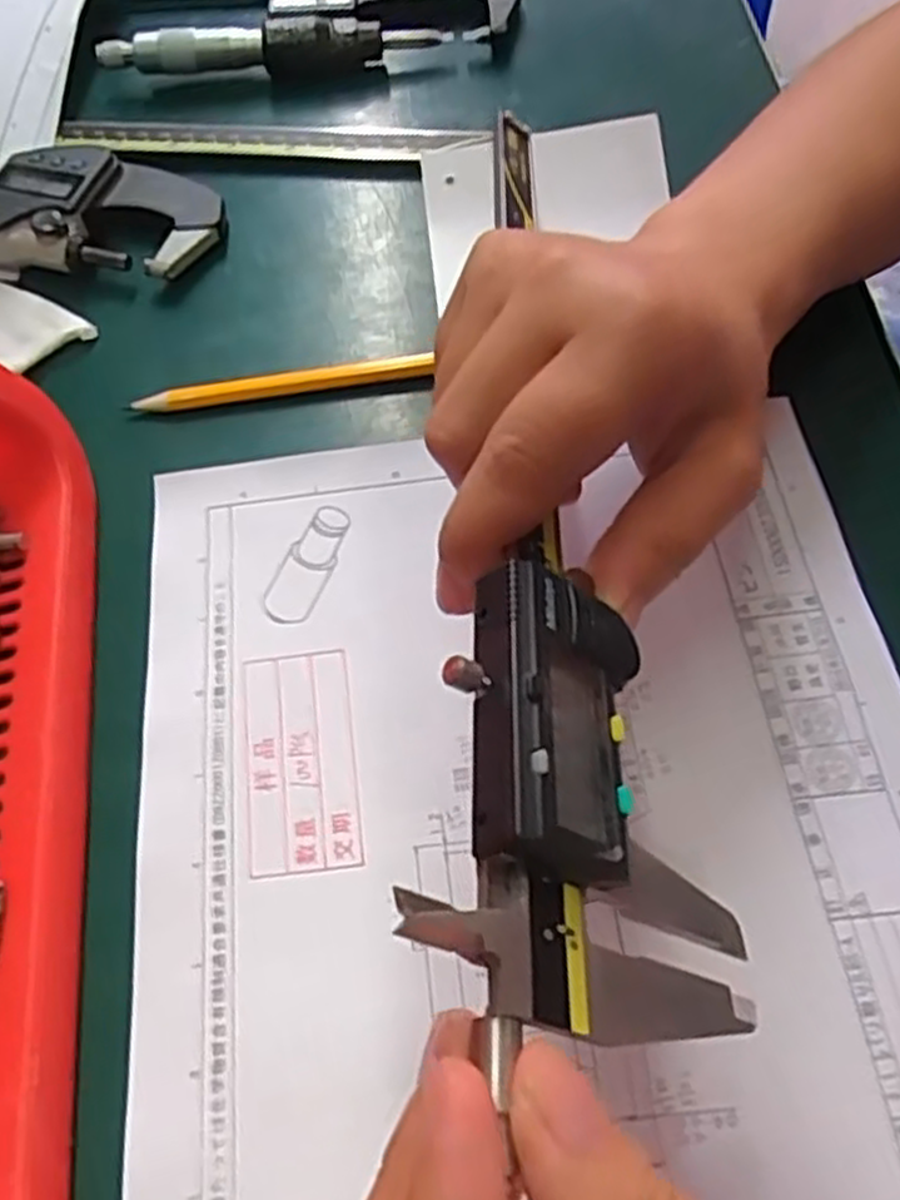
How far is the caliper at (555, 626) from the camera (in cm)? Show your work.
Opposite edges: (502, 114), (747, 1034)
Physical size ≈ 23.6 cm
Apparent size = √((747 - 502)² + (1034 - 114)²) = 952 px
Focal length ≈ 910 px
Depth = focal length × physical size / apparent size = 910 × 23.6 / 952 = 22.6 cm
